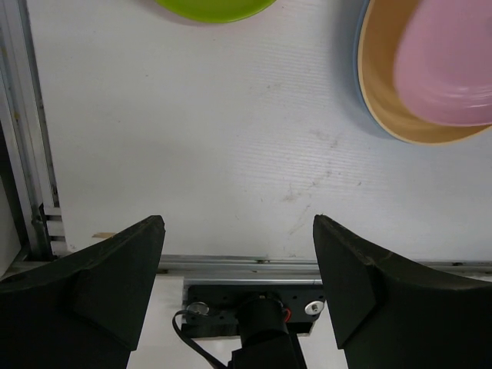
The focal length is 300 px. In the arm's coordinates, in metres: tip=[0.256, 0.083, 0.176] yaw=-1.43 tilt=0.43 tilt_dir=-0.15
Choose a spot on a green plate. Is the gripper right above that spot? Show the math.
Green plate: pixel (204, 11)
Where the gripper would land: (219, 128)
Error right in the image: about -0.009 m
Error up in the image: about 0.099 m
Image right, in the arm's axes = (cos(yaw), sin(yaw)) = (cos(-1.43), sin(-1.43)) = (0.140, -0.990)
Image up, in the arm's axes = (-sin(yaw), cos(yaw)) = (0.990, 0.140)
Move = error right * image right + error up * image up = -0.009 * (0.140, -0.990) + 0.099 * (0.990, 0.140) = (0.097, 0.023) m
New position = tip + move = (0.256, 0.083) + (0.097, 0.023) = (0.353, 0.106) m
Distance to move = sqrt(0.097^2 + 0.023^2) = 0.100 m
Lined up (within 0.02 m)? 0.100 >= 0.02, so no
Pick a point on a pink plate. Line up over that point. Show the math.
Pink plate: pixel (443, 61)
Where the gripper would land: (219, 128)
Error right in the image: about 0.219 m
Error up in the image: about 0.059 m
Image right, in the arm's axes = (cos(yaw), sin(yaw)) = (cos(-1.43), sin(-1.43)) = (0.140, -0.990)
Image up, in the arm's axes = (-sin(yaw), cos(yaw)) = (0.990, 0.140)
Move = error right * image right + error up * image up = 0.219 * (0.140, -0.990) + 0.059 * (0.990, 0.140) = (0.089, -0.209) m
New position = tip + move = (0.256, 0.083) + (0.089, -0.209) = (0.345, -0.126) m
Distance to move = sqrt(0.089^2 + (-0.209)^2) = 0.227 m
Lined up before the move (within 0.02 m)? 0.227 >= 0.02, so no
